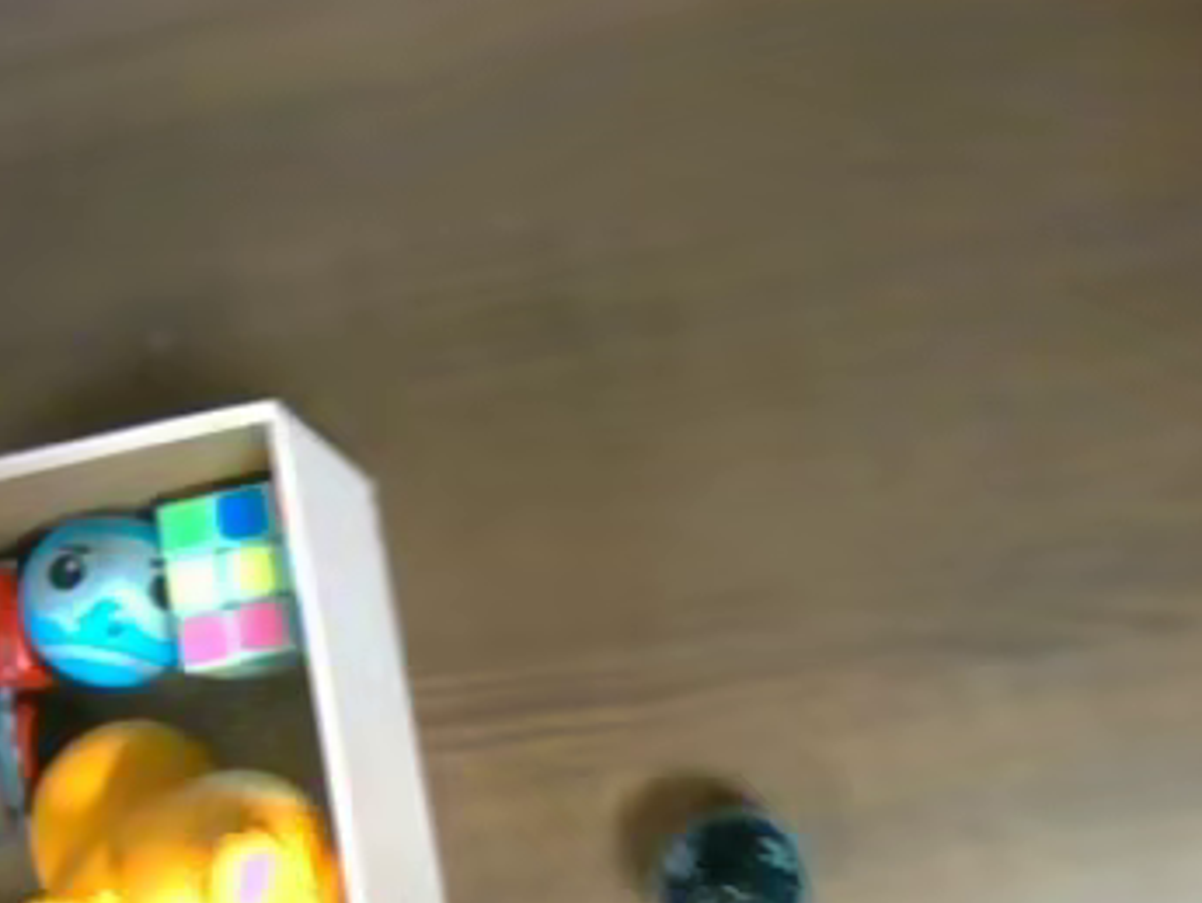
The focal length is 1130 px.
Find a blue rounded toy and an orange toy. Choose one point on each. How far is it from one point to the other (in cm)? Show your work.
Blue rounded toy: pixel (92, 577), depth: about 36.7 cm
Orange toy: pixel (186, 866), depth: about 31.0 cm
Offset in the image plane: about 9.7 cm
Depth offset = 36.7 - 31.0 = 5.7 cm
Distance = sqrt(offset in the image plane^2 + depth offset^2) = sqrt(9.7^2 + 5.7^2) = 11.3 cm
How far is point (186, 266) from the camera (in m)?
0.444
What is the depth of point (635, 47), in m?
0.443
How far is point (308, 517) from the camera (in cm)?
33.1
